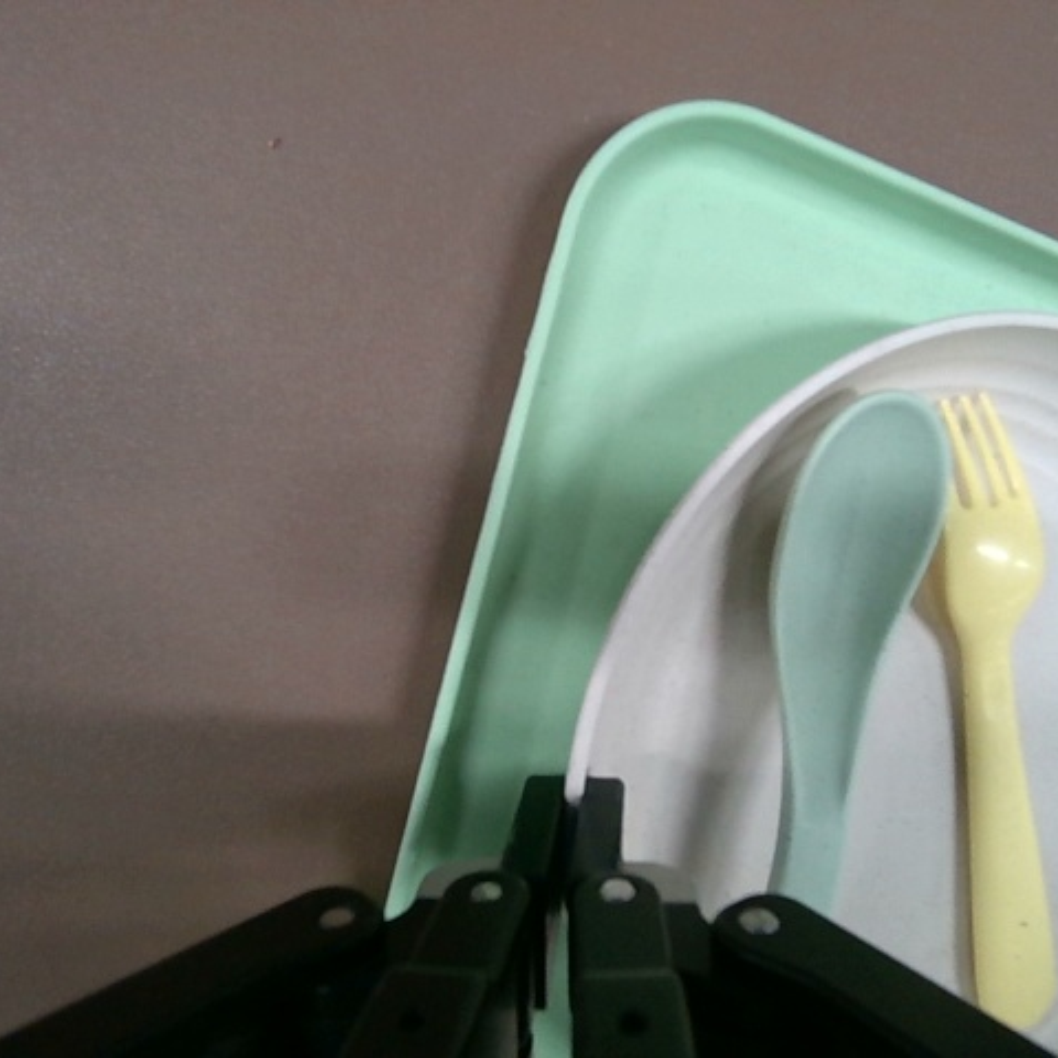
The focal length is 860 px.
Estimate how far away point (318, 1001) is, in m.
0.10
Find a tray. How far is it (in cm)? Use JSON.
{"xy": [735, 247], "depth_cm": 18.2}
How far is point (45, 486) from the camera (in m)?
0.15
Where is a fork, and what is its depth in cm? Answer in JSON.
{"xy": [995, 552], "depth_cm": 17.6}
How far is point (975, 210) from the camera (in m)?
0.19
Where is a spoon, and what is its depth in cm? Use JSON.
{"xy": [862, 523], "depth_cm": 16.0}
